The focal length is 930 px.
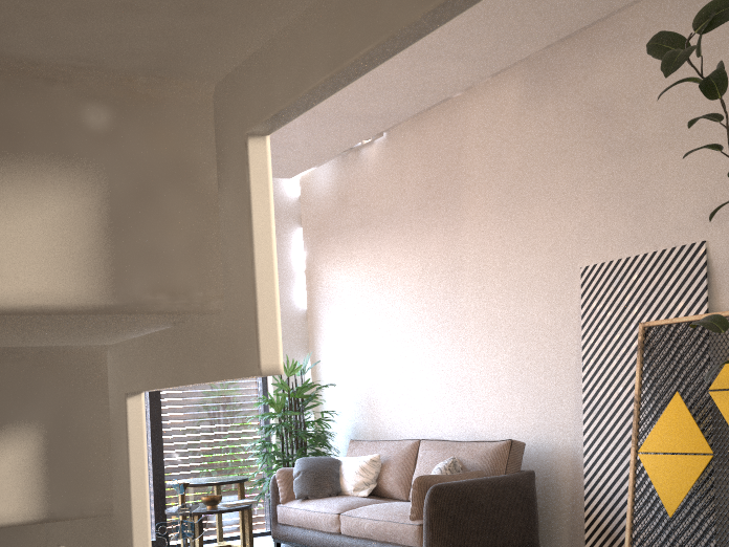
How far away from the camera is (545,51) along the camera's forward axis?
654 cm

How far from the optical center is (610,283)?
5958 mm

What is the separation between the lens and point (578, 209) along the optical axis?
6.24 metres

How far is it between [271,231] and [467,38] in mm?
5443

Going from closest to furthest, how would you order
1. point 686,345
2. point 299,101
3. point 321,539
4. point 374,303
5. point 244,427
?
point 299,101 < point 686,345 < point 321,539 < point 374,303 < point 244,427

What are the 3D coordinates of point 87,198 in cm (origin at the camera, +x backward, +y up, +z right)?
(-64, 5, -19)

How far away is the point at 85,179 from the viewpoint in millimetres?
636

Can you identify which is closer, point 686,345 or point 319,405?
point 686,345

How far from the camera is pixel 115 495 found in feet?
2.93

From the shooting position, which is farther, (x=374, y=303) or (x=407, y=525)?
(x=374, y=303)

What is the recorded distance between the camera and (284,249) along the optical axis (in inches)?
365

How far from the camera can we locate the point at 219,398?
8840 mm

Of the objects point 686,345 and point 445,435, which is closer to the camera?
point 686,345

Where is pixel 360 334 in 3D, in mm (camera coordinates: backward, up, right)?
(-8458, -561, -35)

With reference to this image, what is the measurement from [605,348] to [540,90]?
1873mm

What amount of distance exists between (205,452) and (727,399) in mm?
5105

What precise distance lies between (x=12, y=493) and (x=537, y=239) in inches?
233

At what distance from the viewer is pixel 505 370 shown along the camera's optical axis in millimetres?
6797

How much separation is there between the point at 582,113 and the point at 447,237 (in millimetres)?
1596

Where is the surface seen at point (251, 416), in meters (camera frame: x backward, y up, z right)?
(-8.99, -1.40, -1.10)

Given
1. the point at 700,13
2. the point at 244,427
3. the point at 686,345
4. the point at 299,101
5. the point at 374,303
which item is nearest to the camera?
the point at 299,101

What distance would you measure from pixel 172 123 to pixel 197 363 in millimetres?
185

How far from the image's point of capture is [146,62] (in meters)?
0.64
